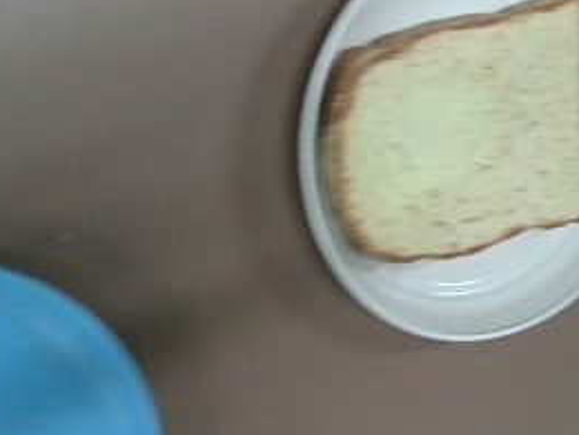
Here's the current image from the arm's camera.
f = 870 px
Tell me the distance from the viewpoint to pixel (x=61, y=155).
35.5 cm

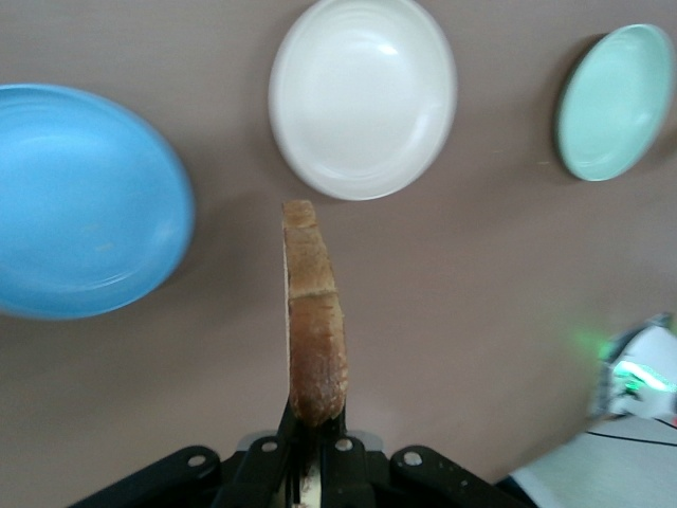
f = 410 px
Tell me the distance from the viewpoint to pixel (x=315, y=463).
12.5 cm

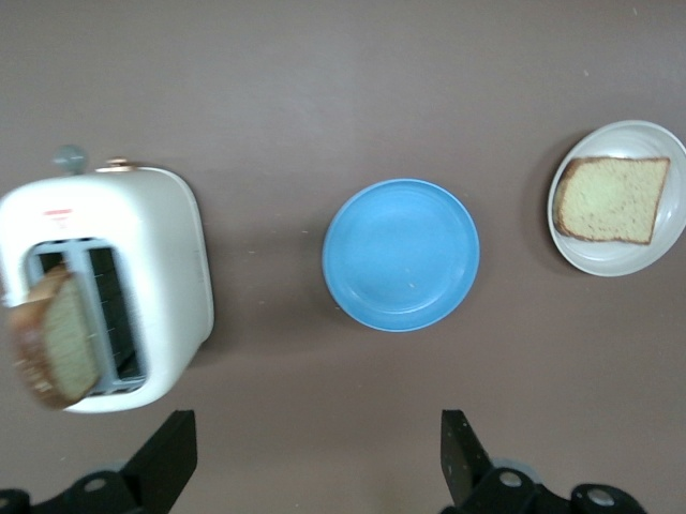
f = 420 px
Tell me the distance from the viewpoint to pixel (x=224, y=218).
51.9 cm

